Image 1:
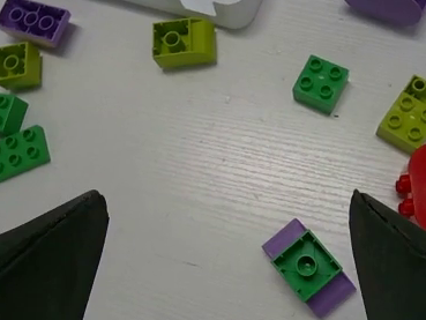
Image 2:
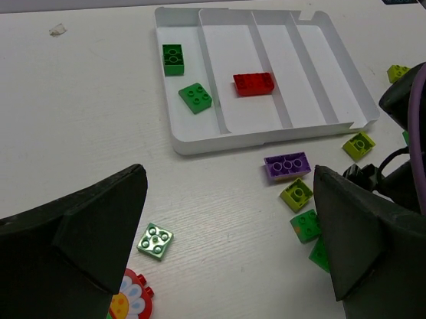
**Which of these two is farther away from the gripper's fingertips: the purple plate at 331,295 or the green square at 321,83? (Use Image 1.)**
The green square.

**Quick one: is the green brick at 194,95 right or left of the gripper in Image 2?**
Left.

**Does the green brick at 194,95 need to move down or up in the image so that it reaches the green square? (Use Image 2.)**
Down.

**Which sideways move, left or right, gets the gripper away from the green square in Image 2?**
Right.

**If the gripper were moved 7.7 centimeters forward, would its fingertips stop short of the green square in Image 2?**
No.

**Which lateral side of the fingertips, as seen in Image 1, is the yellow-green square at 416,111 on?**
Right.

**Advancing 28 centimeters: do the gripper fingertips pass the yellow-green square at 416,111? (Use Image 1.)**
Yes.

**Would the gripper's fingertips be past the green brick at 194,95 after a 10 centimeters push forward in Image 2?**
No.

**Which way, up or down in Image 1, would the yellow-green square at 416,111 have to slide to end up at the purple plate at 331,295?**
Down.

